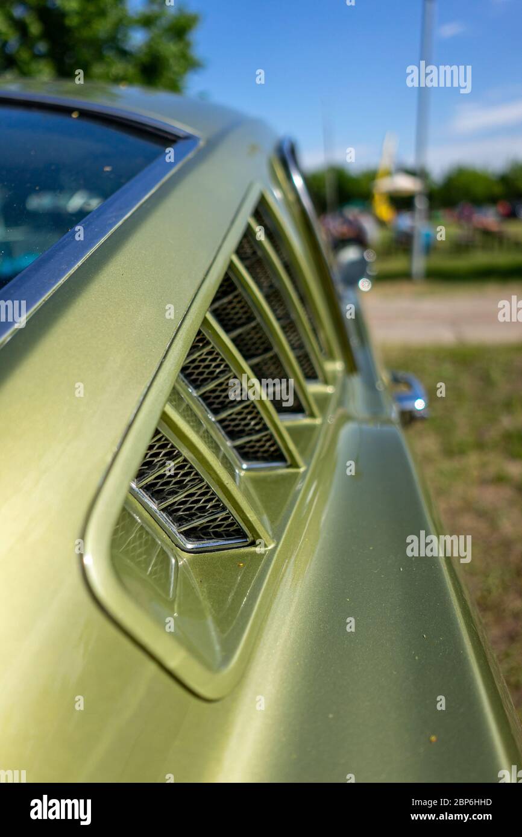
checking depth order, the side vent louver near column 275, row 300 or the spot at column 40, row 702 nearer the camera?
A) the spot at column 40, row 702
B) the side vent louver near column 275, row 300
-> A
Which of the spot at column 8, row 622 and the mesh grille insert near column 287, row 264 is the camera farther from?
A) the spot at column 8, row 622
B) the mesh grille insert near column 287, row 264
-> B
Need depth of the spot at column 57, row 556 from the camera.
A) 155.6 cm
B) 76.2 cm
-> B
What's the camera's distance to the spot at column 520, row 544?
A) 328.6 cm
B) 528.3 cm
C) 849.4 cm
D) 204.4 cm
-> D
